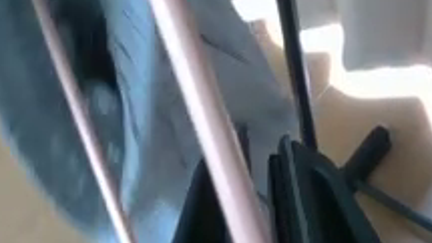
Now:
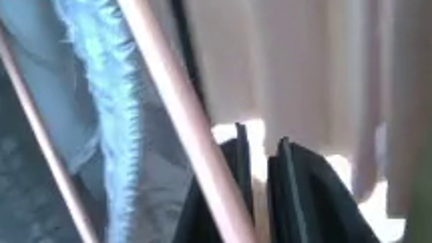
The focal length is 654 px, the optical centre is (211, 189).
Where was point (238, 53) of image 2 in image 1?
out of view
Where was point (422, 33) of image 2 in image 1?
out of view
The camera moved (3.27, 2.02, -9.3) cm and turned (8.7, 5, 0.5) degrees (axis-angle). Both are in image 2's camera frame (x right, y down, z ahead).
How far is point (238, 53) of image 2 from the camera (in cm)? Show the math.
Match in image 1: out of view, so can't triangulate
Depth by eye ≈ 117.9 cm
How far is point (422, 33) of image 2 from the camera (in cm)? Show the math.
Match in image 1: out of view, so can't triangulate
Depth by eye ≈ 88.4 cm
